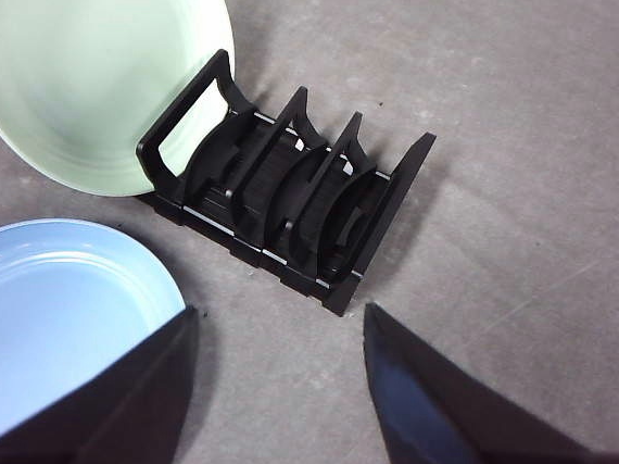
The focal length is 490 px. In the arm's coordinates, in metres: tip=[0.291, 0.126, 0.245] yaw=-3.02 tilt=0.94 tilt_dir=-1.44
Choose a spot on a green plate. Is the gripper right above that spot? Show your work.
Green plate: pixel (81, 37)
Going straight down, the gripper lands at: (282, 440)
Gap right in the picture ≈ -0.136 m
Gap up in the picture ≈ 0.230 m
Picture right, in the arm's axes = (cos(yaw), sin(yaw)) = (cos(-3.02), sin(-3.02)) = (-0.993, -0.121)
Picture up, in the arm's axes = (-sin(yaw), cos(yaw)) = (0.121, -0.993)
Move = gap right * picture right + gap up * picture up = -0.136 * (-0.993, -0.121) + 0.230 * (0.121, -0.993) = (0.163, -0.212) m
New position = tip + move = (0.291, 0.126) + (0.163, -0.212) = (0.454, -0.086) m
Distance to move = sqrt(0.163^2 + (-0.212)^2) = 0.267 m
Lined up (within 0.02 m)? 0.267 >= 0.02, so no
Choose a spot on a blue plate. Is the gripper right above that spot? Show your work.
Blue plate: pixel (40, 302)
Going straight down, the gripper lands at: (282, 440)
Gap right in the picture ≈ -0.164 m
Gap up in the picture ≈ 0.082 m
Picture right, in the arm's axes = (cos(yaw), sin(yaw)) = (cos(-3.02), sin(-3.02)) = (-0.993, -0.121)
Picture up, in the arm's axes = (-sin(yaw), cos(yaw)) = (0.121, -0.993)
Move = gap right * picture right + gap up * picture up = -0.164 * (-0.993, -0.121) + 0.082 * (0.121, -0.993) = (0.173, -0.062) m
New position = tip + move = (0.291, 0.126) + (0.173, -0.062) = (0.464, 0.064) m
Distance to move = sqrt(0.173^2 + (-0.062)^2) = 0.184 m
Lined up (within 0.02 m)? 0.184 >= 0.02, so no
